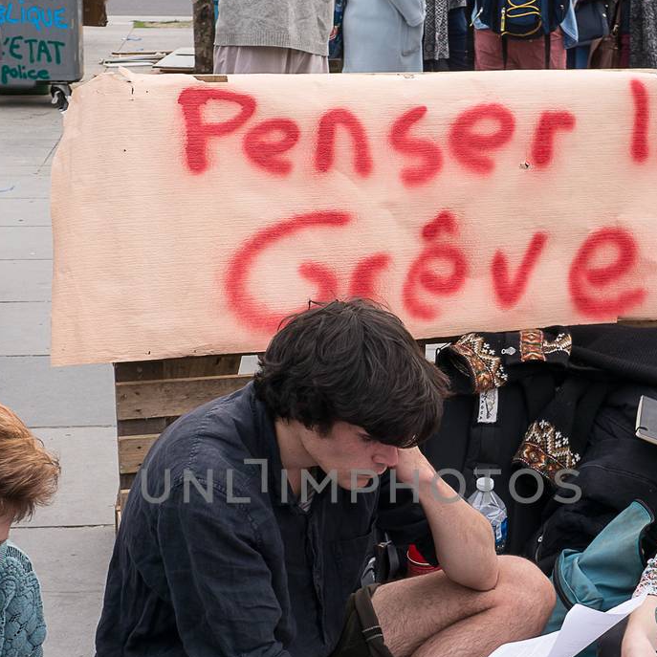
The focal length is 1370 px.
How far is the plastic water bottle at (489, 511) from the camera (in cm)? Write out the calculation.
Edge pixels: (475, 480), (506, 542)
Actual size: about 19.0 cm
Apparent size = sqrt((506 - 475)^2 + (542 - 480)^2) = 69 px
Distance = focal length * actual size / apparent size = 1370 * 19.0 / 69 = 377.2 cm
